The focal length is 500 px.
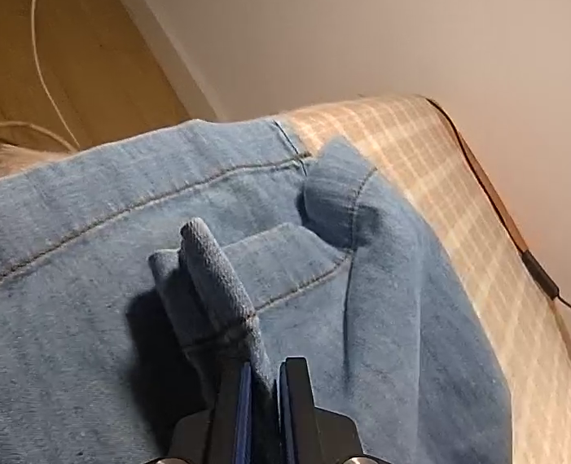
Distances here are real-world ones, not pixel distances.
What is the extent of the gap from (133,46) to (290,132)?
0.587 m

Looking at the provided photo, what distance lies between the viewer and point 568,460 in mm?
386

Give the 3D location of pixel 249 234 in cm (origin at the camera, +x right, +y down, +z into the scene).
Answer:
(-1.3, 0.1, 18.8)

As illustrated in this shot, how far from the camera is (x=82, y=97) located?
0.611 metres

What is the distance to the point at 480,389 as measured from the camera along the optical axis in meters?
0.196

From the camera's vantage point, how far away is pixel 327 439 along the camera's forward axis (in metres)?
0.090

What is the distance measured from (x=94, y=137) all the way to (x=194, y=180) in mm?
475

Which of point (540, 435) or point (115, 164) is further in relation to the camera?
point (540, 435)

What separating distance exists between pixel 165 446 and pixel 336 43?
56.6cm

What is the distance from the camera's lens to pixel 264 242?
17.4 cm

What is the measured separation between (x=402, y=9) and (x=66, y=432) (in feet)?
1.841

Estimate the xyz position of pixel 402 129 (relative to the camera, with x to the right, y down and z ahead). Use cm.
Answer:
(9.8, -8.5, 40.4)

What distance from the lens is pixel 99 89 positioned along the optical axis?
64.3 centimetres

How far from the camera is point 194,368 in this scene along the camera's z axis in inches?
5.20

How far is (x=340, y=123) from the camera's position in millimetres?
312

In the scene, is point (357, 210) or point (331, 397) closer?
point (331, 397)

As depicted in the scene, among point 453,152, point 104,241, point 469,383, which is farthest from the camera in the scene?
point 453,152

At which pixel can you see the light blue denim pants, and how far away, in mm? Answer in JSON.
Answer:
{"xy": [15, 346], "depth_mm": 109}
